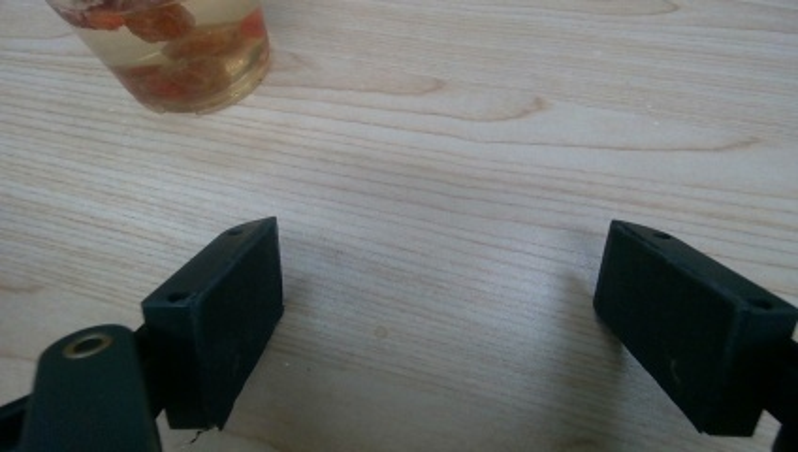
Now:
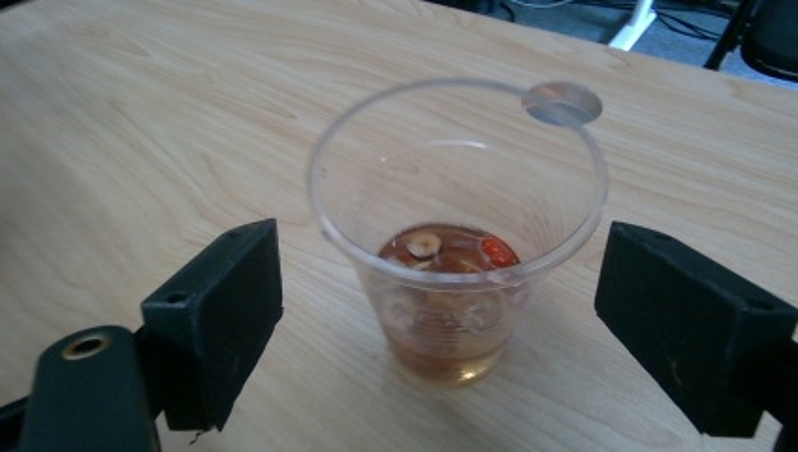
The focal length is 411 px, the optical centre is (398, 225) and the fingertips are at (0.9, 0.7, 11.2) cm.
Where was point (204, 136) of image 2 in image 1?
out of view
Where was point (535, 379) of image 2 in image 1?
[305, 77]
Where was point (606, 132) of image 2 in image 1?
out of view
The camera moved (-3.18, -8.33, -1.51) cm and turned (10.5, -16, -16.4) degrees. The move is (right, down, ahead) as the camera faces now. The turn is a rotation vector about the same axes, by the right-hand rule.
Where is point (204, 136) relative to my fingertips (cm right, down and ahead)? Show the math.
In image 1: out of view, so can't triangulate
Depth ≈ 26.8 cm
Right of the camera ≈ -12.8 cm
Down from the camera ≈ -5.9 cm
Offset = (right, down, depth) − fingertips = (-12.8, -5.9, 26.8) − (0.9, 0.7, 11.2) = (-13.7, -6.6, 15.6) cm
Between the fingers? no
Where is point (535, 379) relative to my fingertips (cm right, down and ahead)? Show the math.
In image 1: (305, 77)
Lens distortion: small
With the camera's turn undone = (305, 77) rotated by (-10.5, 16, 16.4) degrees = (454, 155)
Parallax in y = 155 − 379 = -224 px
Pixels from centre = 155 − 225 = -70 px
Depth = (focal length × move down − pixels from centre × move ahead) / parallax = (411 × (-8.33) − (-70) × (-1.51)) / (-224) = (-3423.63 − 105.7) / (-224) = -3529.33 / (-224) = 15.8 cm
Right of the camera = (x − centre x) × depth / focal length = (535 − 398) × 15.8 / 411 = 5.3 cm
Down from the camera = (y − centre y) × depth / focal length = (379 − 225) × 15.8 / 411 = 5.9 cm
Offset = (right, down, depth) − fingertips = (5.3, 5.9, 15.8) − (0.9, 0.7, 11.2) = (4.4, 5.2, 4.6) cm
Between the fingers? no
